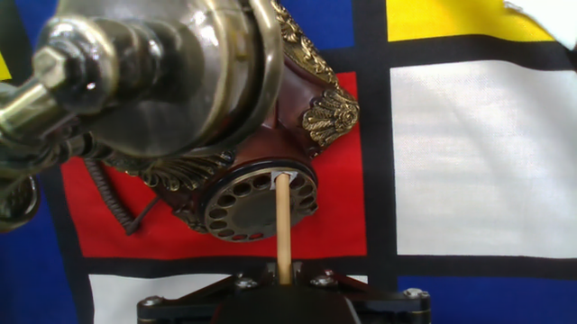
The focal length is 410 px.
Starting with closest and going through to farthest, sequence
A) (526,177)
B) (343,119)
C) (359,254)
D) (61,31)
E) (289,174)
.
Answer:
(61,31)
(289,174)
(343,119)
(526,177)
(359,254)

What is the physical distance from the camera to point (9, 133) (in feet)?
0.316

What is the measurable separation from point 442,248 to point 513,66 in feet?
0.533

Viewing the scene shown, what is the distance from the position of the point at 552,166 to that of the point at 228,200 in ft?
0.845

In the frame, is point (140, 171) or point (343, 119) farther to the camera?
point (343, 119)

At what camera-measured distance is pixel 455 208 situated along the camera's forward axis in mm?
350

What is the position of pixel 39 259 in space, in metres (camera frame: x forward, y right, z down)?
(0.445, -0.275, 0.111)

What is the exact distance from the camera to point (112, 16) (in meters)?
0.096

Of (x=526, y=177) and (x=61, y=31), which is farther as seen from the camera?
(x=526, y=177)

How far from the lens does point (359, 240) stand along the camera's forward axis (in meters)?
0.373

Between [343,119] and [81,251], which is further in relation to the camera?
[81,251]

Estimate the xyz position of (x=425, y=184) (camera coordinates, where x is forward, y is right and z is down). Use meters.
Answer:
(0.349, 0.115, 0.022)

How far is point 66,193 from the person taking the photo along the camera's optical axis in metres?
0.417

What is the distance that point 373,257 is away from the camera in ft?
1.231

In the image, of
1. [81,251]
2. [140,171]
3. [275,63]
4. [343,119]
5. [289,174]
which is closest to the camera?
[275,63]

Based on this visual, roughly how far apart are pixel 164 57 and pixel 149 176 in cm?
19.1

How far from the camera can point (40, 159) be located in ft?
0.355

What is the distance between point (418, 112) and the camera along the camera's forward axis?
334 millimetres

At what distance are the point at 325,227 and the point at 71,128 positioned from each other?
280mm

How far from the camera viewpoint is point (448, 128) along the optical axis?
333 millimetres

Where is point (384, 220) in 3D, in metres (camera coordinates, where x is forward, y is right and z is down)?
(0.364, 0.083, 0.056)

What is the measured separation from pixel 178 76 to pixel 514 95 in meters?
0.300
